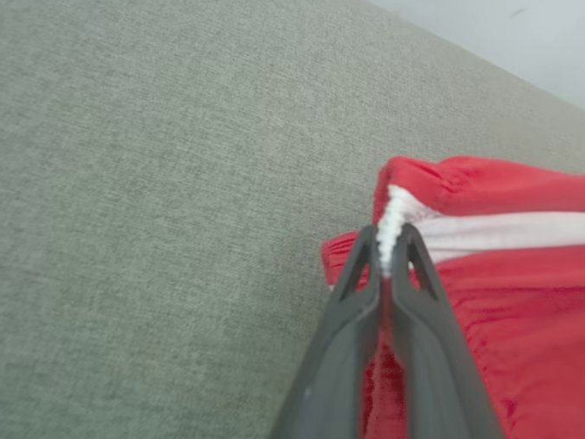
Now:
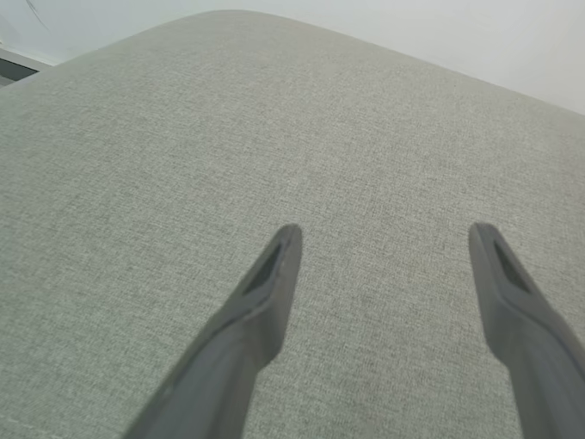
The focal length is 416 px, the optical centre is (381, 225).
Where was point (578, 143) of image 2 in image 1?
[425, 142]
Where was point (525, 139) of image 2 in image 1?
[322, 152]
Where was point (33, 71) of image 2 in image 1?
out of view
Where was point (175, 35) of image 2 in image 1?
out of view
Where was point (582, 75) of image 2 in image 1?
out of view
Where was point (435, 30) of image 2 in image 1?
out of view
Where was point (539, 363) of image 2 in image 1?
on the gripper
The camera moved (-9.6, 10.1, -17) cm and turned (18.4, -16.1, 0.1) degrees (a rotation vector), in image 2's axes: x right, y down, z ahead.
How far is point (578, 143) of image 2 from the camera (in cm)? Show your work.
In image 1: (425, 142)
Lens distortion: small
Corrected for the turn = (425, 142) rotated by (-18.4, 16.1, -0.1) degrees = (550, 277)
Parallax in y = 277 - 143 = 134 px
Pixels from centre = 277 - 225 = 52 px
Depth = (focal length * move down - pixels from centre * move ahead) / parallax = (416 * 10.1 - 52 * (-17)) / 134 = (4201.6 - (-884)) / 134 = 5085.6 / 134 = 38.0 cm
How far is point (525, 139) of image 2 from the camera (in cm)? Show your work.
In image 1: (322, 152)
Lens distortion: small
Corrected for the turn = (322, 152) rotated by (-18.4, 16.1, -0.1) degrees = (441, 288)
Parallax in y = 288 - 139 = 149 px
Pixels from centre = 288 - 225 = 63 px
Depth = (focal length * move down - pixels from centre * move ahead) / parallax = (416 * 10.1 - 63 * (-17)) / 149 = (4201.6 - (-1071)) / 149 = 5272.6 / 149 = 35.4 cm
